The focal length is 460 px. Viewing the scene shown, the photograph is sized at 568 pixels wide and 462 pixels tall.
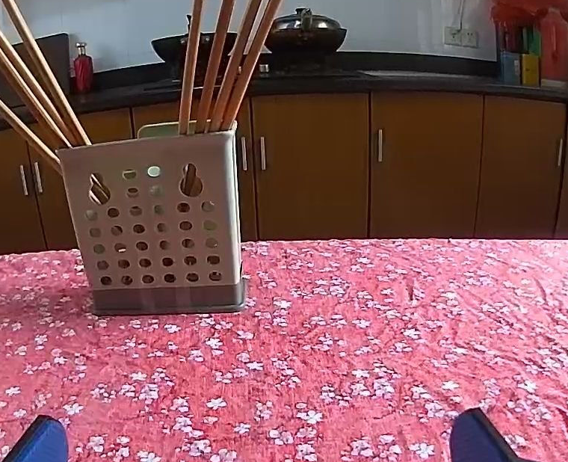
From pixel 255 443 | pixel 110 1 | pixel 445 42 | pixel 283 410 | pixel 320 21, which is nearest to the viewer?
pixel 255 443

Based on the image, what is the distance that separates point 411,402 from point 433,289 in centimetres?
15.6

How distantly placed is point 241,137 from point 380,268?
1077 millimetres

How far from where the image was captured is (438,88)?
142.5 centimetres

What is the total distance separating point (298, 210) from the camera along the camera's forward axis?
1.537 metres

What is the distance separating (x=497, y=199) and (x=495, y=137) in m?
0.231

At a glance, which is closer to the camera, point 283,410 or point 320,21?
point 283,410

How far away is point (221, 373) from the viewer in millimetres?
286

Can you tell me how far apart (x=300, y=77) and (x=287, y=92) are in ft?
0.245

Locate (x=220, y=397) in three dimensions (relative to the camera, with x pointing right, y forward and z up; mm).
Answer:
(-38, 263, -100)

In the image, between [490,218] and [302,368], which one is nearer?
[302,368]

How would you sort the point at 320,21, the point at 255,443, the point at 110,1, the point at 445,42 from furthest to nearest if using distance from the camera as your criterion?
the point at 445,42
the point at 110,1
the point at 320,21
the point at 255,443

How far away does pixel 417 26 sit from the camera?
1877mm

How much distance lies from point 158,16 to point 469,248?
1768mm

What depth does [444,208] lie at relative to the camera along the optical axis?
1574 mm

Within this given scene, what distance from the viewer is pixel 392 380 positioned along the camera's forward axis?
0.275m

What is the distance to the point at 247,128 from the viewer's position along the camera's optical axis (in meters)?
1.428

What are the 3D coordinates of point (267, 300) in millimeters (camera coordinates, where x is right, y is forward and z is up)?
(-13, 380, -57)

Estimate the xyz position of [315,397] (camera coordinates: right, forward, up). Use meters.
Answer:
(0.019, 0.263, -0.099)

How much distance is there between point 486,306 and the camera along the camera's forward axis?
1.186 ft

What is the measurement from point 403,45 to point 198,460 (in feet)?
6.643

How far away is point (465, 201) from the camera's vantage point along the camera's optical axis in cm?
156.8
